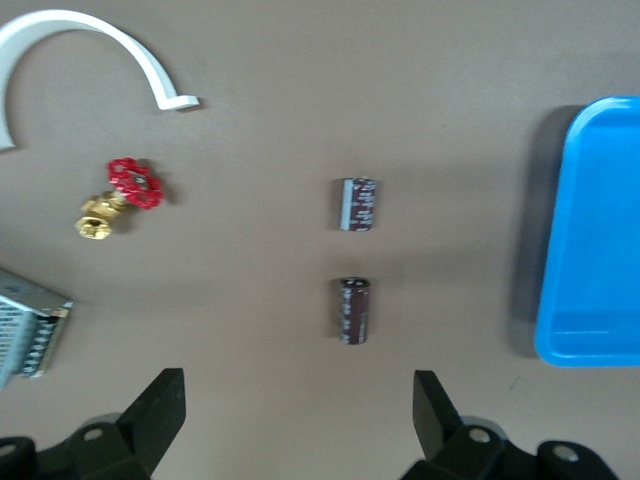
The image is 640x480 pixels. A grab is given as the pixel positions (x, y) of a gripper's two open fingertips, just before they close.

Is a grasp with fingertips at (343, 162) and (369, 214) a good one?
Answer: No

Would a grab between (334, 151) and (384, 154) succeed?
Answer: No

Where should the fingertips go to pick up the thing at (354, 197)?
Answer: [[330, 200], [381, 204]]

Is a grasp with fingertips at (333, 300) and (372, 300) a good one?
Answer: Yes

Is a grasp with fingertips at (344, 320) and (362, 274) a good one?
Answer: No

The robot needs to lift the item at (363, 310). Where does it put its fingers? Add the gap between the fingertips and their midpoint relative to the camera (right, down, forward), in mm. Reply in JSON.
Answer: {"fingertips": [[329, 307], [376, 307]], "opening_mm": 48, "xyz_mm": [30, 65, 398]}

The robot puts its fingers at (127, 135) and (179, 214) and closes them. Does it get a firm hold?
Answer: No

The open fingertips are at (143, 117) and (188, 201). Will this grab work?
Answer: No

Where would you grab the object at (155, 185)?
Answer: [[110, 137], [167, 225]]

